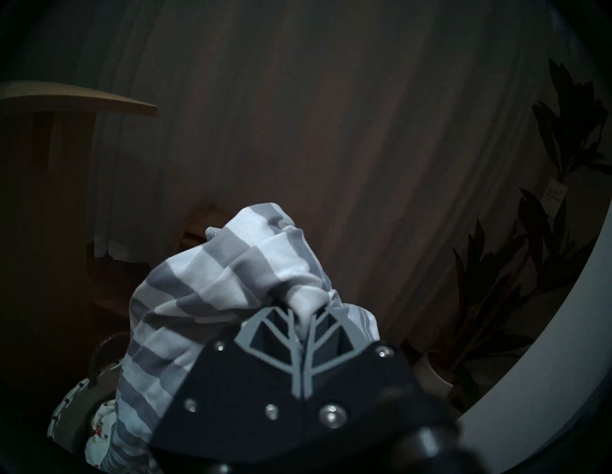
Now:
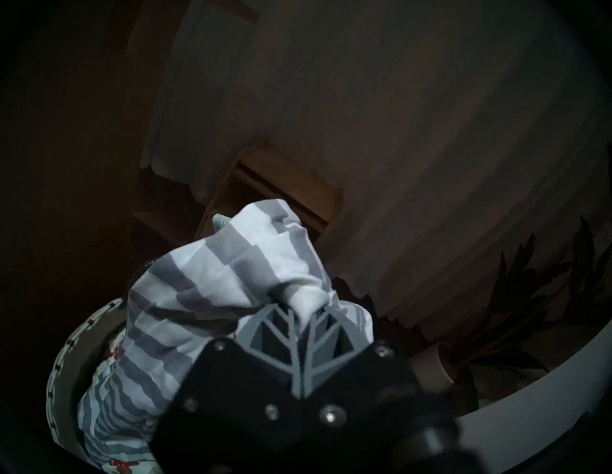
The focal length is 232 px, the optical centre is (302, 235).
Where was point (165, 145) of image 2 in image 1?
[118, 230]
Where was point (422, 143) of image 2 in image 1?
[348, 174]
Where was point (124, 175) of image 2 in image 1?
[72, 268]
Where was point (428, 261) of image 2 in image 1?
[391, 277]
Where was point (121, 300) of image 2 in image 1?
[87, 379]
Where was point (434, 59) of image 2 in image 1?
[338, 99]
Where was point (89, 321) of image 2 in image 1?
[65, 400]
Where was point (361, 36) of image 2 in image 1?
[270, 96]
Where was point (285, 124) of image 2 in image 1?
[224, 187]
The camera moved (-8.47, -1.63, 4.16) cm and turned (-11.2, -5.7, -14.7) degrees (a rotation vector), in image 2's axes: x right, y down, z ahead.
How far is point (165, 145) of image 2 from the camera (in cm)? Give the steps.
Same point in image 1: (118, 230)
Lens distortion: too large to triangulate
Depth by eye ≈ 101.0 cm
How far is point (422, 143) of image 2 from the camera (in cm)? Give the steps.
Same point in image 1: (348, 174)
Lens distortion: too large to triangulate
Depth by eye ≈ 81.6 cm
